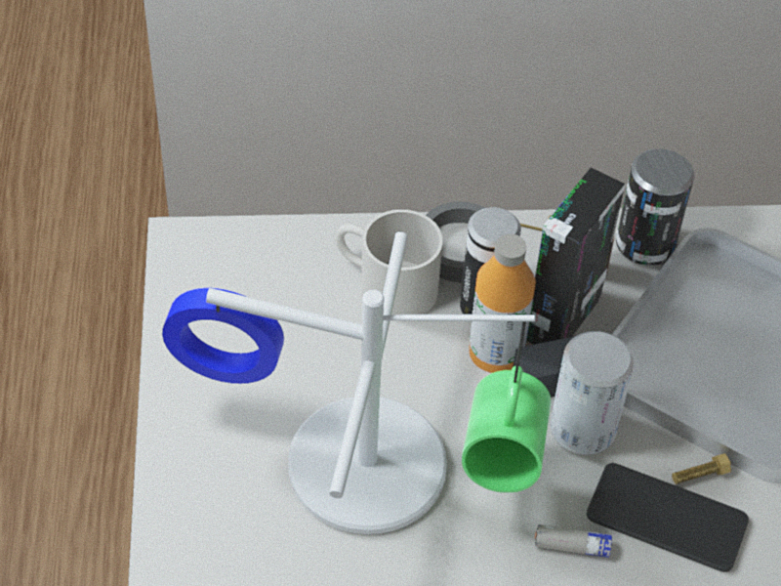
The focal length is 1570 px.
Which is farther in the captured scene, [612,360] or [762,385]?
[762,385]

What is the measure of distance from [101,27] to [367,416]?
1.79 meters

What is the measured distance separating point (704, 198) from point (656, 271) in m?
0.50

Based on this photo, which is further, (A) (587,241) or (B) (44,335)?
(B) (44,335)

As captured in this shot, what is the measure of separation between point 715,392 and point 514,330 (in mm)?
222

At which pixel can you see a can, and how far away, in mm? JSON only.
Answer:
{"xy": [591, 392], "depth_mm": 1466}

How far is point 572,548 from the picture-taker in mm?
1469

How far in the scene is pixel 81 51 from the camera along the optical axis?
2994 mm

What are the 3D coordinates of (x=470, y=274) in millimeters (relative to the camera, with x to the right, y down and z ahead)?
(81, -18, 1596)

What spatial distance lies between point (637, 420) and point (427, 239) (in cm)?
28.9

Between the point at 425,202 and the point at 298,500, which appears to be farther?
the point at 425,202

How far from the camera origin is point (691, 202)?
2.17m

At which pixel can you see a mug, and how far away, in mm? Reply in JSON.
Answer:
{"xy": [419, 250], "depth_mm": 1674}

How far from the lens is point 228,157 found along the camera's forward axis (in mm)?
2052

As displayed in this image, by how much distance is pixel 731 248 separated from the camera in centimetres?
171.6

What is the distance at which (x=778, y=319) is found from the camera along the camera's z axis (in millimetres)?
1663

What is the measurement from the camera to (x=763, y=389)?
1.60 meters

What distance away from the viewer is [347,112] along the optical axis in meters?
2.00

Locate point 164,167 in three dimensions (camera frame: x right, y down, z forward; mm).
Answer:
(-297, -165, 2060)
